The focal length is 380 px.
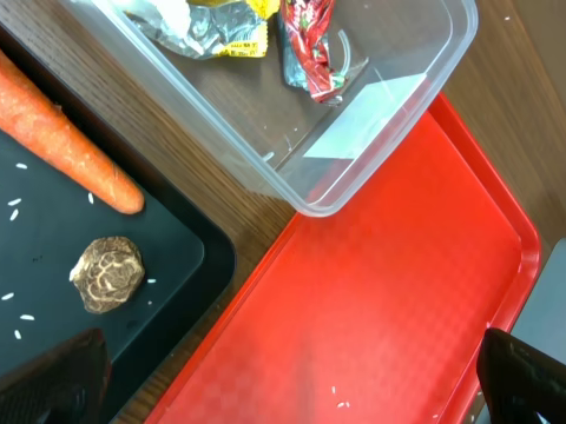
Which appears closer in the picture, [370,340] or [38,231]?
[38,231]

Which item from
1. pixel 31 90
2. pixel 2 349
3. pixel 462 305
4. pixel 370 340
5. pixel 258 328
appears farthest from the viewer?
pixel 462 305

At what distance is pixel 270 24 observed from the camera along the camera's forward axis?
28.2 centimetres

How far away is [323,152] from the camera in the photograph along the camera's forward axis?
266mm

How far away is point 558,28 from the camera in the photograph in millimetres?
440

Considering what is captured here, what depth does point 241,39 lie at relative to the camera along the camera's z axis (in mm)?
252

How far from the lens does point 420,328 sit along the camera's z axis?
1.233ft

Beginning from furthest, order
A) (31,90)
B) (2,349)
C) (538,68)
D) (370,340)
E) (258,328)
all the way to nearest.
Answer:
(538,68) > (370,340) > (258,328) > (2,349) > (31,90)

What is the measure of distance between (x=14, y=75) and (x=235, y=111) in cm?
13.1

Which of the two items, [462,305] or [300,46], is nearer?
[300,46]

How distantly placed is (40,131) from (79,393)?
0.167 metres

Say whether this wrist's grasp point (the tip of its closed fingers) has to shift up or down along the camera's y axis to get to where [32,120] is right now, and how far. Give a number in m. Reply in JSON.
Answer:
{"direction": "up", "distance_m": 0.081}

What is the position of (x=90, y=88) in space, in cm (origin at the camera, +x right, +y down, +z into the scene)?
(-11.8, -7.6, 23.9)

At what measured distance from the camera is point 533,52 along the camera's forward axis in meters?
0.430

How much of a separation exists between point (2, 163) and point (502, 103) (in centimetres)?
45.5

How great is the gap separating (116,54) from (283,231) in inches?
6.41

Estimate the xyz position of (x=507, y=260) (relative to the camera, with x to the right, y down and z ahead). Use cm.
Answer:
(26.0, 5.7, 43.0)

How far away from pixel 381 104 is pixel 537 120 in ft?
0.982

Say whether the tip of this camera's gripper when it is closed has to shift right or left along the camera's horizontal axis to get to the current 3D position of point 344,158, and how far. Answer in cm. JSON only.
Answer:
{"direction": "right", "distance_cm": 3.5}

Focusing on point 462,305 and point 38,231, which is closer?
point 38,231

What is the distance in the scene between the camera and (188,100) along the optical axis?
0.184 meters

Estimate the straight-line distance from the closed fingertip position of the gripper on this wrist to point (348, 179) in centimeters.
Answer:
13.1

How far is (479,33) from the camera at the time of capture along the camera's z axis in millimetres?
388

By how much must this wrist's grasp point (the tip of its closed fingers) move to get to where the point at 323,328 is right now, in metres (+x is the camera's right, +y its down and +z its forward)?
(0.032, 0.065, 0.229)

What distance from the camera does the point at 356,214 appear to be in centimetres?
33.2

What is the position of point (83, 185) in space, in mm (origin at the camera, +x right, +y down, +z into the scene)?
(-117, -16, 228)
